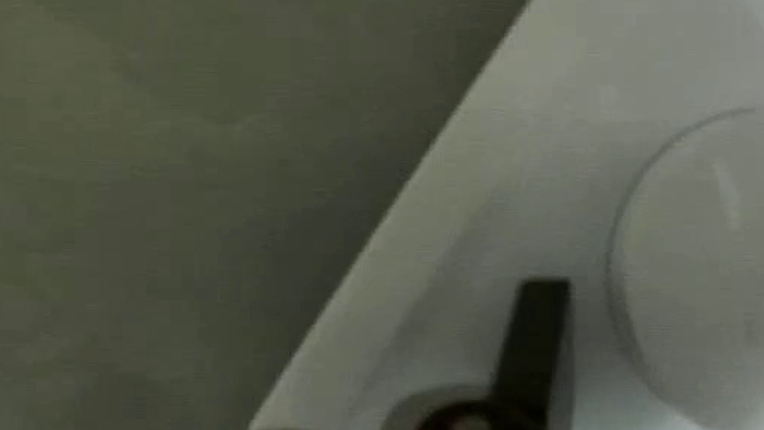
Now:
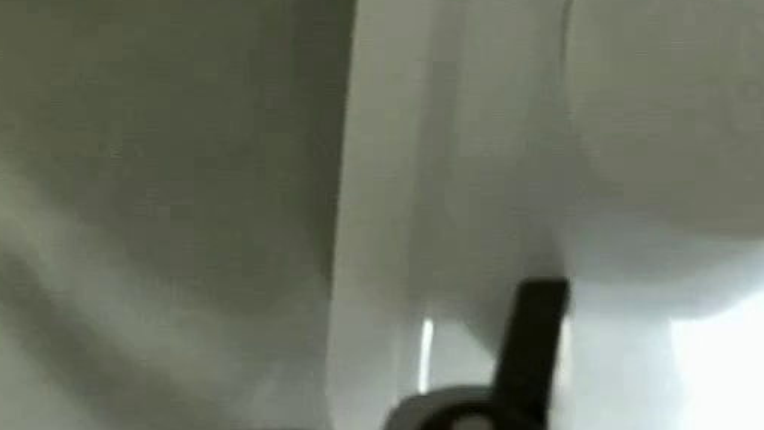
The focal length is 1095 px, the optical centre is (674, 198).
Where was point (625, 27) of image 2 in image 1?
out of view
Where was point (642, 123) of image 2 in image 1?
out of view
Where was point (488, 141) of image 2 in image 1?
out of view
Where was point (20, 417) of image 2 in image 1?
out of view
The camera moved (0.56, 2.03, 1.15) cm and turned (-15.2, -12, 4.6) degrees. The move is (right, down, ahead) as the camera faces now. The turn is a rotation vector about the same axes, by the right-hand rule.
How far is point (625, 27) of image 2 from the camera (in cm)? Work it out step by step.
In image 1: out of view, so can't triangulate
Estimated depth ≈ 17.4 cm
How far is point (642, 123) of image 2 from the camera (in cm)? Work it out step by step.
In image 1: out of view, so can't triangulate
Estimated depth ≈ 17.8 cm
